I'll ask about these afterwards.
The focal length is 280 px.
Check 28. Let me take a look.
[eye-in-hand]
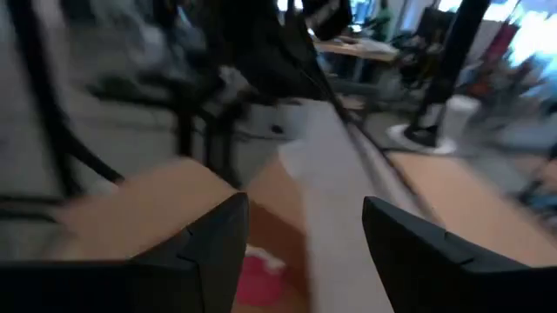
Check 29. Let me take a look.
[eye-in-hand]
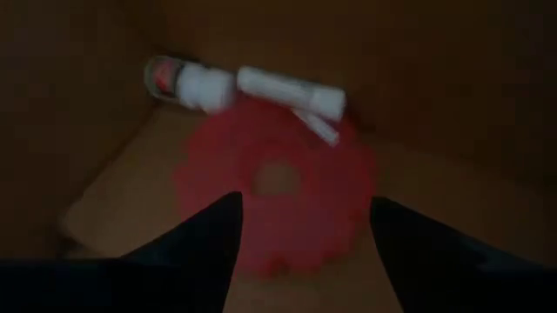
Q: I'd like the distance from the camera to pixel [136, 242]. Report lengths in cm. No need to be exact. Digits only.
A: 21
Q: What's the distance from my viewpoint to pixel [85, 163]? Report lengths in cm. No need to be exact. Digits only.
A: 21
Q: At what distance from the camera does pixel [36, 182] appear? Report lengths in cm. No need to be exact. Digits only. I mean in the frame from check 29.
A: 18
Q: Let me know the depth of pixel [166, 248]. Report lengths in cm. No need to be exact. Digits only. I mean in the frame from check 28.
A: 6
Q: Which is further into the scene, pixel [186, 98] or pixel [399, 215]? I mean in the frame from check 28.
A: pixel [186, 98]
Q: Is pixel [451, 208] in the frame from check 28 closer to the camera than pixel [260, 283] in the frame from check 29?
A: No
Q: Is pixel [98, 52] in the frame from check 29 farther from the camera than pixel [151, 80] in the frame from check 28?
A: No
